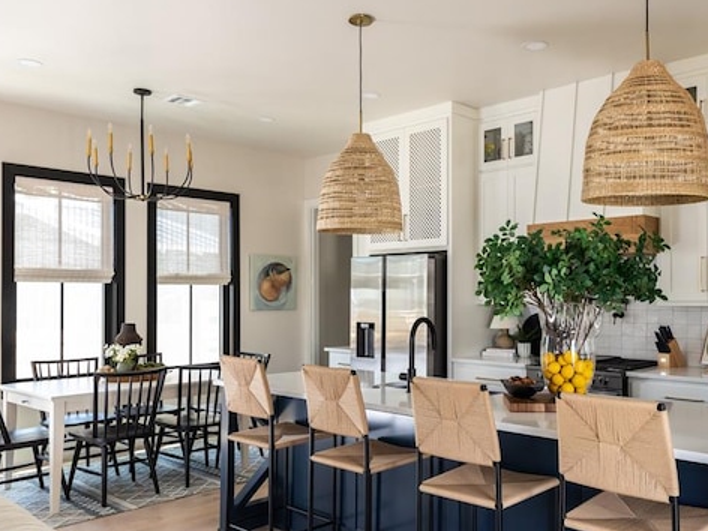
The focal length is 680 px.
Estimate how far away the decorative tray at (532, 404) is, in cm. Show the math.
Edges: (503, 402), (555, 402)
True size ≈ 21.3 cm
Size in pixels = 555 - 503 = 52 px
Depth = focal length · true size / size in pixels = 680 · 21.3 / 52 = 278.5 cm
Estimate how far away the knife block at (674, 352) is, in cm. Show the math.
Edges: (657, 356), (685, 356)
True size ≈ 19.2 cm
Size in pixels = 685 - 657 = 28 px
Depth = focal length · true size / size in pixels = 680 · 19.2 / 28 = 466.3 cm
